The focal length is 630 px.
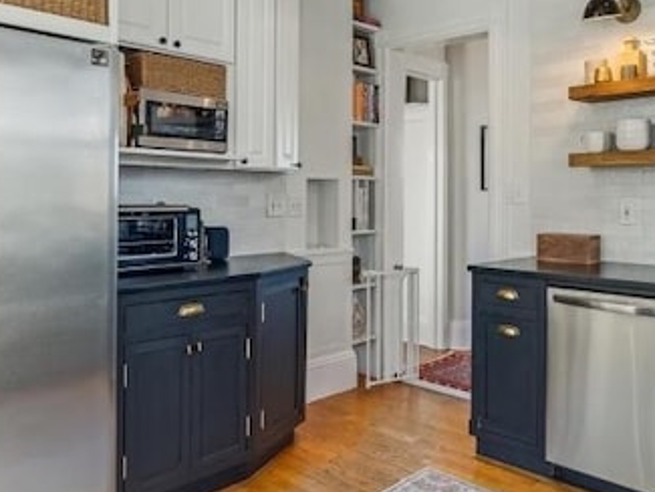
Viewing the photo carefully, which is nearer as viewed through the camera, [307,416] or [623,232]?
[623,232]

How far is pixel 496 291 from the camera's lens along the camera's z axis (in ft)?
9.91

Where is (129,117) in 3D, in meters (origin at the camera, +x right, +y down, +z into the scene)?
(-0.86, -0.57, 2.84)

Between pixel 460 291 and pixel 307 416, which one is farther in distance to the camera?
pixel 460 291

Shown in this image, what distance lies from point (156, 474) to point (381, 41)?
317 cm

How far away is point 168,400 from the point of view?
262 centimetres

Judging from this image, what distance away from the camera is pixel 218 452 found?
279 cm

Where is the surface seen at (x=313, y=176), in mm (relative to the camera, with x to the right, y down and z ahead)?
(-77, -444, 3981)

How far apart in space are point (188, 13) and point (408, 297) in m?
2.51

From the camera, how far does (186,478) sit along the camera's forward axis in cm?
269

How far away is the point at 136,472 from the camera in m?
2.53

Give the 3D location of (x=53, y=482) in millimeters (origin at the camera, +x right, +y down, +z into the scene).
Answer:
(-902, 786, 2235)

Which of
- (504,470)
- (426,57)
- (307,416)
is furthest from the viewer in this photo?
(426,57)

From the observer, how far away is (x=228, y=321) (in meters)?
2.81

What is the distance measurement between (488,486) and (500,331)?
2.32 ft

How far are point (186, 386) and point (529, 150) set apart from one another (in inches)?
89.4

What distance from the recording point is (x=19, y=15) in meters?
2.11

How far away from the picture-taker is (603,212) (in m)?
3.23

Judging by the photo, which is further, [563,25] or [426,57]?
[426,57]

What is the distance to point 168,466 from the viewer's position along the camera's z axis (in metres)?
2.62

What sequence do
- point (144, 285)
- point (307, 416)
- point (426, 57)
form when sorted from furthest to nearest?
1. point (426, 57)
2. point (307, 416)
3. point (144, 285)

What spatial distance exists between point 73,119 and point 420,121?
3589mm

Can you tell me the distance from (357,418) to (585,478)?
139 cm
